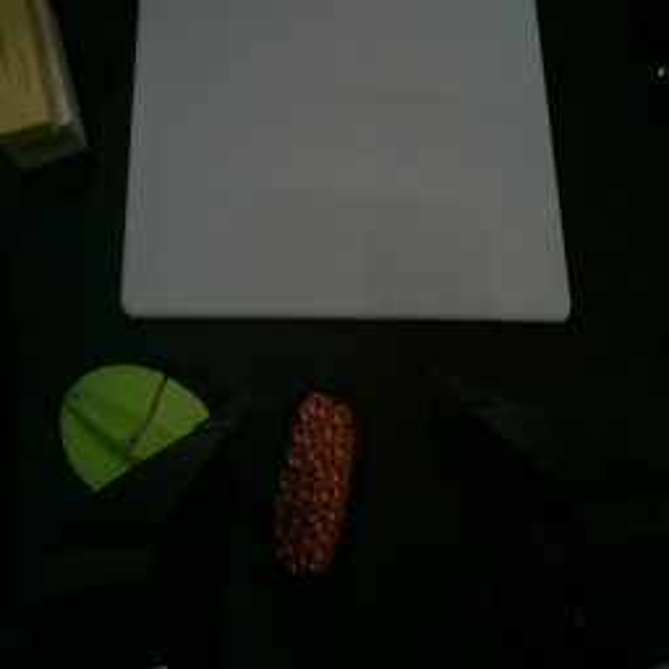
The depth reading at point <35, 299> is 20.5 cm.
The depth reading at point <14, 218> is 20.9 cm.
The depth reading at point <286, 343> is 22.0 cm.
